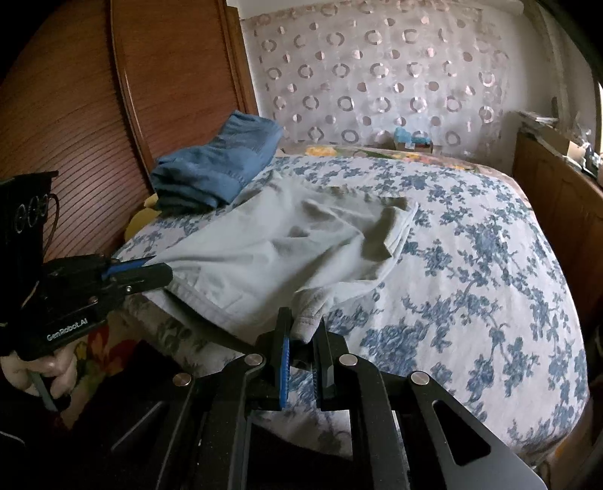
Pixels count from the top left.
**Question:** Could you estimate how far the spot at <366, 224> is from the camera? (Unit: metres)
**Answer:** 0.253 metres

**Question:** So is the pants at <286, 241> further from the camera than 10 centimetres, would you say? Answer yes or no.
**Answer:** yes

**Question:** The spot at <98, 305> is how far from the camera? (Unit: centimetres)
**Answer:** 10.2 centimetres

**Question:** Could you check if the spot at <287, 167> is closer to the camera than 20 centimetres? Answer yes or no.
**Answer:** no

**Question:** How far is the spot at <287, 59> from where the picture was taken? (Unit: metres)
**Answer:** 1.475 metres

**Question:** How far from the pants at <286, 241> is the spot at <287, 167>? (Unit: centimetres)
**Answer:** 24.3 centimetres

